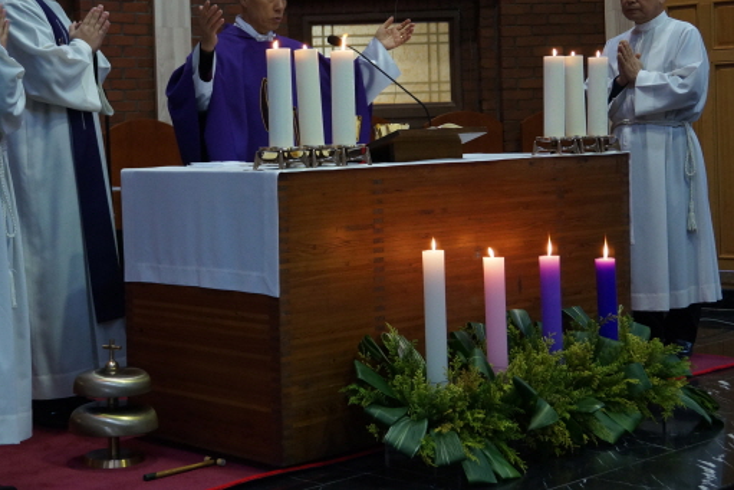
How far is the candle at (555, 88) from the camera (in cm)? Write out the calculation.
Edges: (554, 49), (554, 137)
Physical size ≈ 34.0 cm
Size in pixels = 137 - 49 = 88 px
Focal length ≈ 1340 px
Distance from the camera = focal length · physical size / size in pixels = 1340 · 34.0 / 88 = 517.7 cm
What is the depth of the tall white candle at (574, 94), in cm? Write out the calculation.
Edges: (573, 51), (574, 137)
Physical size ≈ 33.5 cm
Size in pixels = √((574 - 573)² + (137 - 51)²) = 86 px
Distance from the camera = focal length · physical size / size in pixels = 1340 · 33.5 / 86 = 522.0 cm
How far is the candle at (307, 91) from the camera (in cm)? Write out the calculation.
Edges: (305, 47), (312, 147)
Physical size ≈ 31.8 cm
Size in pixels = √((312 - 305)² + (147 - 47)²) = 100 px
Distance from the camera = focal length · physical size / size in pixels = 1340 · 31.8 / 100 = 426.1 cm
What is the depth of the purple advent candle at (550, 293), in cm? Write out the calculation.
Edges: (548, 236), (553, 351)
Physical size ≈ 37.9 cm
Size in pixels = √((553 - 548)² + (351 - 236)²) = 115 px
Distance from the camera = focal length · physical size / size in pixels = 1340 · 37.9 / 115 = 441.6 cm
